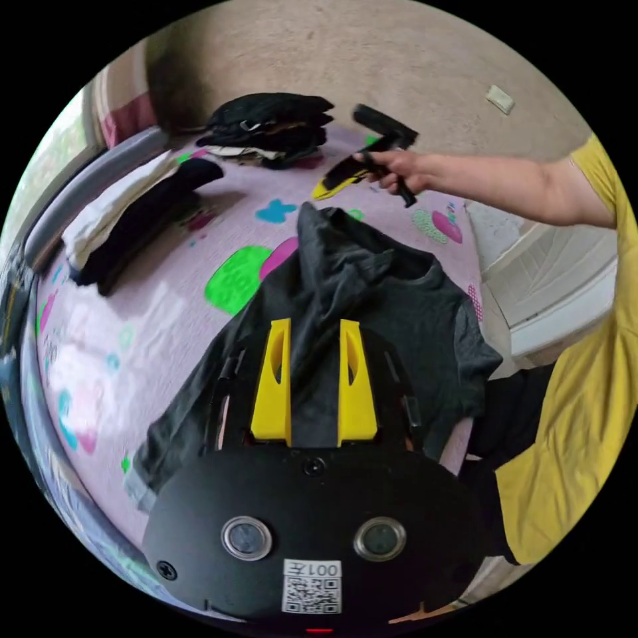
Q: distance camera pixel column 256, row 198
[meters] Round it. Leave out the unit.
A: 0.38
Q: Pixel column 187, row 258 vs pixel column 305, row 416, which is nearer the lens?
A: pixel column 305, row 416
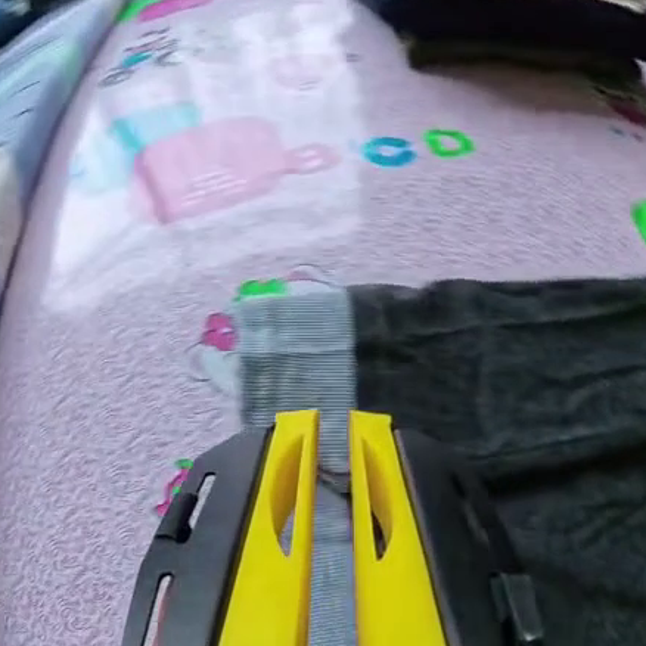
Q: distance camera pixel column 83, row 359
[meters] Round it. Leave out the unit.
A: 0.24
Q: Pixel column 93, row 406 vs pixel column 536, row 519, which is nearer the lens?
A: pixel column 536, row 519
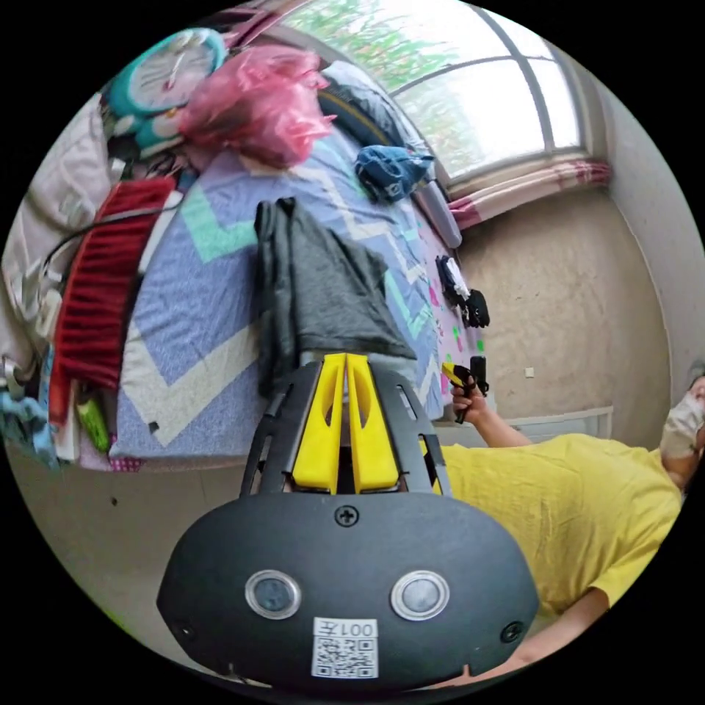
Q: distance camera pixel column 304, row 437
[meters] Round it. Leave out the unit.
A: 0.08
Q: Pixel column 185, row 240 vs pixel column 493, row 221, which is nearer the lens?
A: pixel column 185, row 240
